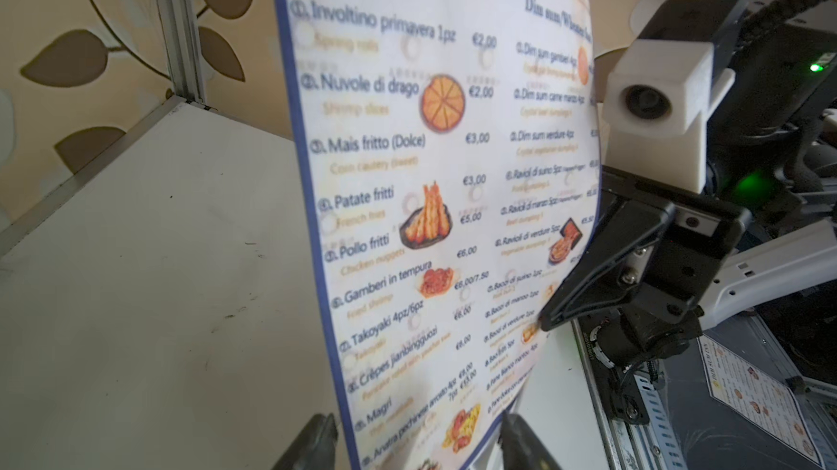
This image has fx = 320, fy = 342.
- forward gap from the gripper tips along the gripper's axis to the Dim Sum Inn menu: 41 mm
- Image-frame vertical shift to point the fingers at the Dim Sum Inn menu: up
- the Dim Sum Inn menu sideways correction: right by 5 mm
